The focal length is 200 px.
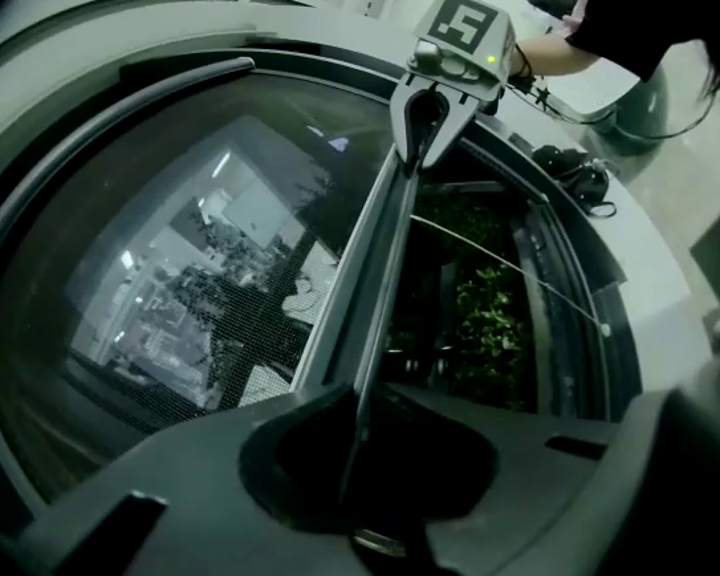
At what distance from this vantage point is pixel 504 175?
0.353 metres

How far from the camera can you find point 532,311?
35.0 cm

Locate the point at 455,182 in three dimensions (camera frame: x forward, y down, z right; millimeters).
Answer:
(434, -261, 237)

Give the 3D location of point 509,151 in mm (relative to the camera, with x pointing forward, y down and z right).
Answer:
(344, -314, 349)

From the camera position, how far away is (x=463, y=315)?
59.5cm

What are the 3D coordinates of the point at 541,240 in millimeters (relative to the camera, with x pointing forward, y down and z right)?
(330, -97, 383)

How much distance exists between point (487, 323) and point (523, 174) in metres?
0.416

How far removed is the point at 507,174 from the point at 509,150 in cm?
6.6

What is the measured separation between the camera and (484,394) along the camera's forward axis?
1.487ft

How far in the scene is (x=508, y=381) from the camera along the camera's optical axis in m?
0.416

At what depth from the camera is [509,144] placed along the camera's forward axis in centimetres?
34.4

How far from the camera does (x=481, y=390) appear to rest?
461 mm

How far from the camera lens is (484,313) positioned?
0.549 m

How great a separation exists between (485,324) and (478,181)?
39.7 cm

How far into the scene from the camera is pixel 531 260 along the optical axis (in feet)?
1.264
